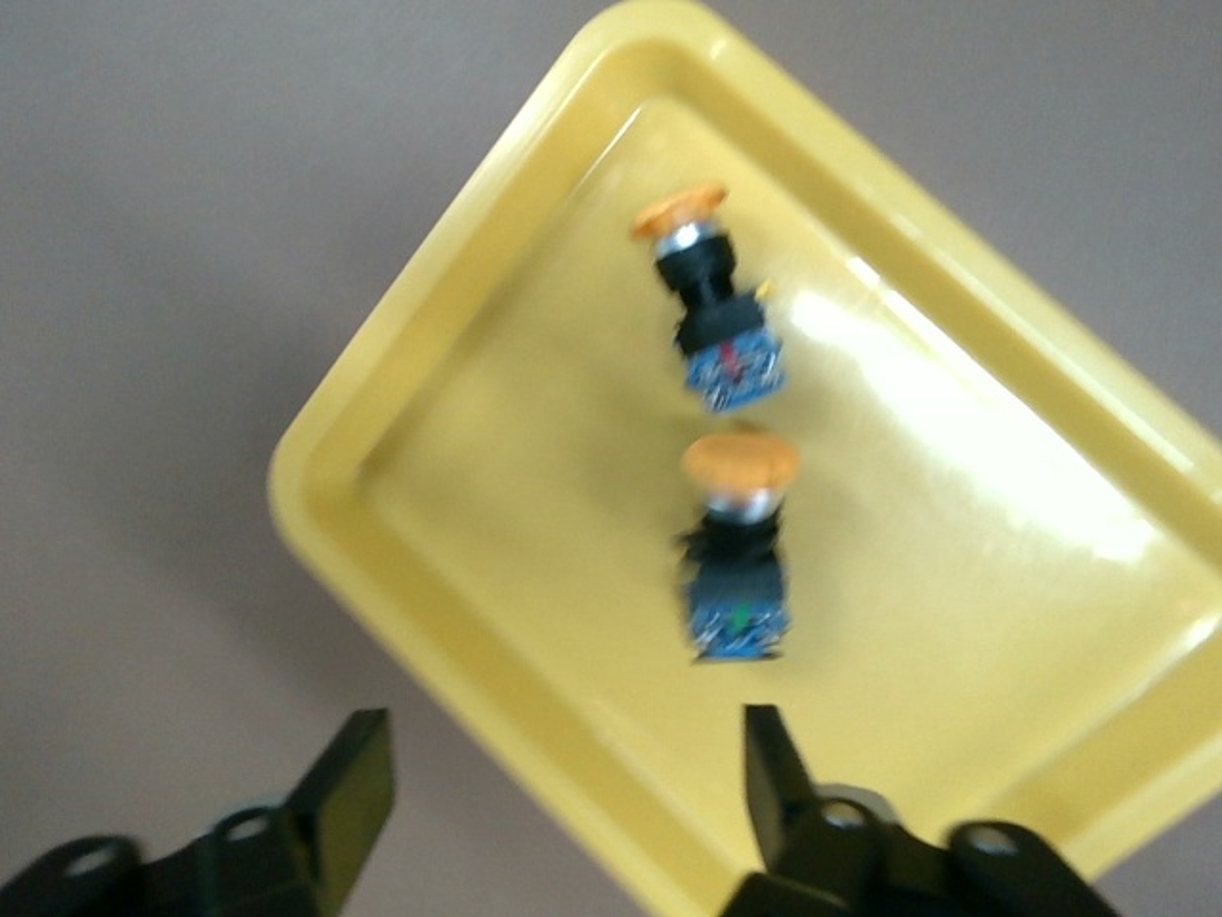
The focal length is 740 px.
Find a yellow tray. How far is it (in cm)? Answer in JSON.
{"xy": [1003, 533], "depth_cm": 27.3}
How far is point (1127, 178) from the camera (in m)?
0.248
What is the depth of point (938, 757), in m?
0.289
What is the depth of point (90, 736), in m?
0.394
